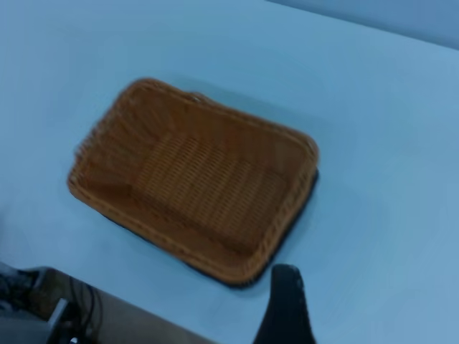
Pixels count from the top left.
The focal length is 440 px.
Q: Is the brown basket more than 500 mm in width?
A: no
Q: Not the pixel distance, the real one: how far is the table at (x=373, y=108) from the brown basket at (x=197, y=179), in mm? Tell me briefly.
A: Straight-line distance, the table to the brown basket: 290 mm.
